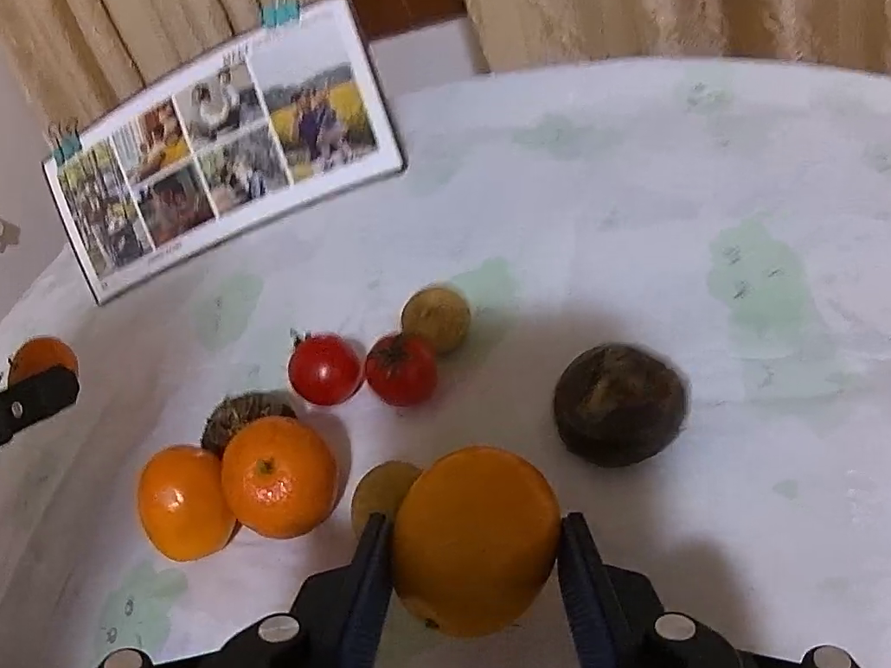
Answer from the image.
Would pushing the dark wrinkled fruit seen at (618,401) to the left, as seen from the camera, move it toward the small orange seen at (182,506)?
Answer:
yes
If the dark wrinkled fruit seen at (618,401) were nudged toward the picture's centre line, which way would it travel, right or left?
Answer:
left
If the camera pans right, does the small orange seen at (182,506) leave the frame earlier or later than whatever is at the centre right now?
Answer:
earlier
